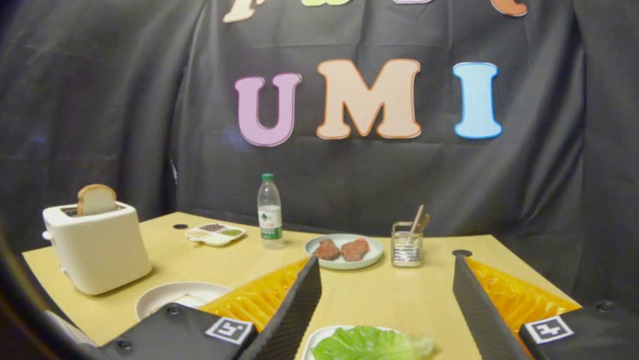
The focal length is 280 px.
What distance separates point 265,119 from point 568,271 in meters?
1.438

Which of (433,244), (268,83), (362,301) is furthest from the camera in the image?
(268,83)

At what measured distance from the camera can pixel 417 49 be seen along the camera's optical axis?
90.5 cm

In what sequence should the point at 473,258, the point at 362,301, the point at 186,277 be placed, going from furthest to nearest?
the point at 473,258
the point at 186,277
the point at 362,301

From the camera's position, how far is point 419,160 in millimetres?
952

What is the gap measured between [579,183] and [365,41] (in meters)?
1.072

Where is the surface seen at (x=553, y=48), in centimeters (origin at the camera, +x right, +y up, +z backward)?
(86.9, 58.5, -67.0)

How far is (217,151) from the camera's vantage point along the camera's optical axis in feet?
3.923

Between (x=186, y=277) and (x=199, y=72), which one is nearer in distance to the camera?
(x=186, y=277)

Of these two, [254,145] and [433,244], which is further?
[254,145]

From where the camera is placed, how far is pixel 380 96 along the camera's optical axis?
0.969 m

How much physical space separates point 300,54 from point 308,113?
11.75 inches

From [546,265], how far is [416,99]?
0.916 metres

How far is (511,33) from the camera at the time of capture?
76.3 centimetres

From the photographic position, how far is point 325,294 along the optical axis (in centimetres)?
54.3

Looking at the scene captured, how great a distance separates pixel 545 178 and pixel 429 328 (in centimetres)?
78.4

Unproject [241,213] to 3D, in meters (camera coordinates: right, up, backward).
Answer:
(-0.349, -0.169, -1.197)

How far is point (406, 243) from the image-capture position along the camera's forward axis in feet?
2.188

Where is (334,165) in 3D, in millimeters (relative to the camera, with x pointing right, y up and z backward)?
(55, 62, -1053)

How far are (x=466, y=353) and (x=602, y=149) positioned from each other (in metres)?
0.937

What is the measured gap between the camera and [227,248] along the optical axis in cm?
78.2

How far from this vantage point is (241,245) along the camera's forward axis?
0.808 m

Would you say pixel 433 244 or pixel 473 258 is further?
pixel 433 244
